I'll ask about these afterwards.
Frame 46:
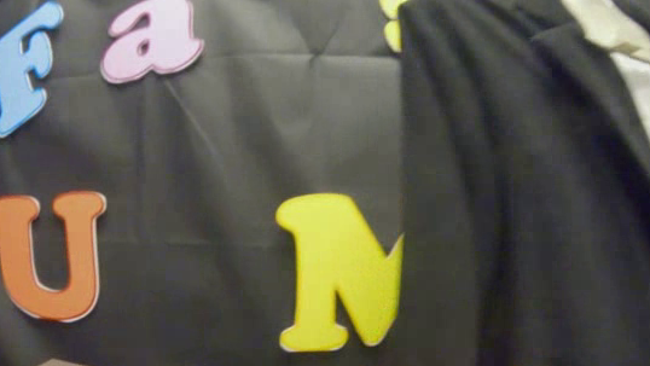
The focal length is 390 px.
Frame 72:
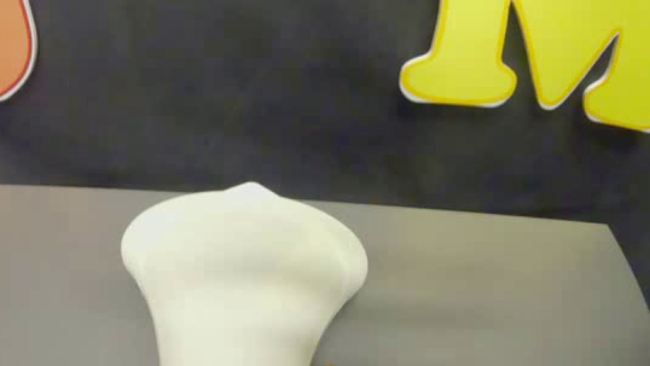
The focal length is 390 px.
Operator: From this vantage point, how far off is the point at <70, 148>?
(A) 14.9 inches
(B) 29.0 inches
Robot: (A)
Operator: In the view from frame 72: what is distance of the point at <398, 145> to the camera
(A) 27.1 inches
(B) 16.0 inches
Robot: (B)
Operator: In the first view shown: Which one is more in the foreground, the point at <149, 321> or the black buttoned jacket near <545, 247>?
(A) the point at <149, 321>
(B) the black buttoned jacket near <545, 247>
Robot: (B)
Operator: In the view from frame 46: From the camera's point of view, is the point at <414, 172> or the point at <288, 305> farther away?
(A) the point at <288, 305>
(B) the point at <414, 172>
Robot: (A)
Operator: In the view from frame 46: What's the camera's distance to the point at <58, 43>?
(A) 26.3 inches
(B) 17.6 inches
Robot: (A)
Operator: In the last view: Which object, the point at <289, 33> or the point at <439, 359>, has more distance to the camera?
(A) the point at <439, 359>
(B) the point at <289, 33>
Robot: (B)
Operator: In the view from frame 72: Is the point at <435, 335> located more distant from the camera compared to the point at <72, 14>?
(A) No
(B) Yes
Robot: (A)
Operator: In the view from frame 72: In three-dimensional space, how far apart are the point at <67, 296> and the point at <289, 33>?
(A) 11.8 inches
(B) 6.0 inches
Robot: (A)
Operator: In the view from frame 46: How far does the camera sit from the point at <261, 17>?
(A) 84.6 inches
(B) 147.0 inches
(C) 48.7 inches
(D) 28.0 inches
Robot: (D)
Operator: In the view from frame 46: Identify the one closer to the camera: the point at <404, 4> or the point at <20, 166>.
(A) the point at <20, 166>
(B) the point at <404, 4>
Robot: (B)
